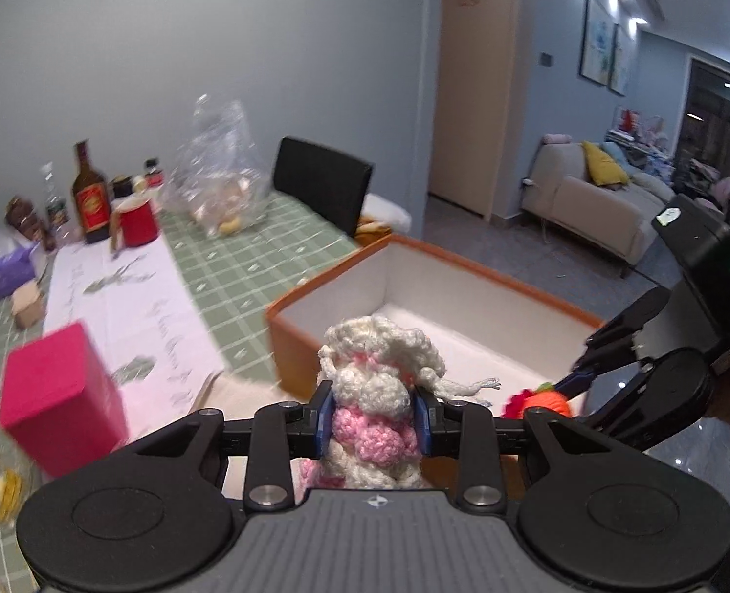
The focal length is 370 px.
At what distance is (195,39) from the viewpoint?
0.73m

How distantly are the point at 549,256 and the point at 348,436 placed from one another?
242.6 centimetres

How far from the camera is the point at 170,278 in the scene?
588 millimetres

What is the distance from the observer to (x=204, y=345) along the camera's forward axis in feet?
1.51

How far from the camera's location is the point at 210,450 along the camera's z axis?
76 mm

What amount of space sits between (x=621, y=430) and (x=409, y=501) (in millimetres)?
168

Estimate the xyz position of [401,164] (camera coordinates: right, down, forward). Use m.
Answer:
(0.152, -0.567, 1.489)

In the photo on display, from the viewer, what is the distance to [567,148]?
2229 mm

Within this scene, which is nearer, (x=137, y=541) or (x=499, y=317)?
(x=137, y=541)

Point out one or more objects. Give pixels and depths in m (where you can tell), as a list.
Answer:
- wool toy [375,396]: 0.125 m
- clear bag [219,181]
- pink box [57,406]
- table [258,274]: 0.600 m
- orange box [424,264]: 0.468 m
- bottle [89,196]: 0.645 m

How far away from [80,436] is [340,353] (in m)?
0.31

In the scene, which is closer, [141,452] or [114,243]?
[141,452]

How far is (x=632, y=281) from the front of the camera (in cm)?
199.5

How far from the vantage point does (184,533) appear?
0.142 feet

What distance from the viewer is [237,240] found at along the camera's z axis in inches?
27.53

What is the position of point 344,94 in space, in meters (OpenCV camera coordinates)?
(-0.076, -0.706, 1.137)

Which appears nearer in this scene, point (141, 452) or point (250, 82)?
point (141, 452)

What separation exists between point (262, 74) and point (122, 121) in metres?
0.43
